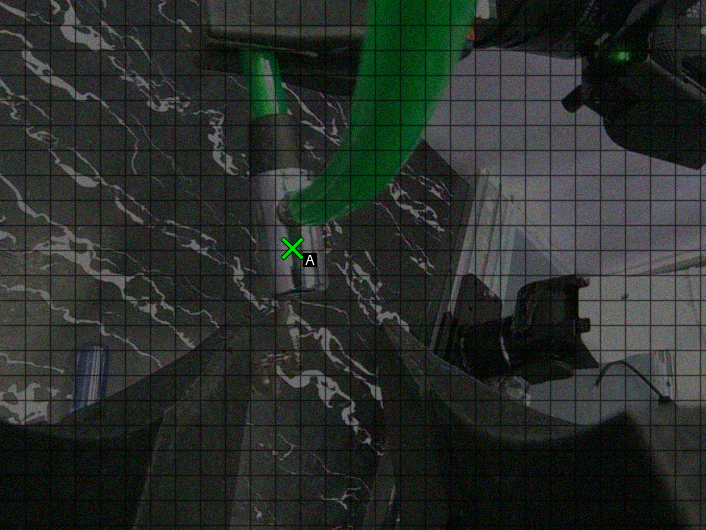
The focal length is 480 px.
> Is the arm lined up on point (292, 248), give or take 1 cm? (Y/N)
N
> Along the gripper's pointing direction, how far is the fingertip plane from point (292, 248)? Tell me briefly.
About 1.4 cm along the axis.
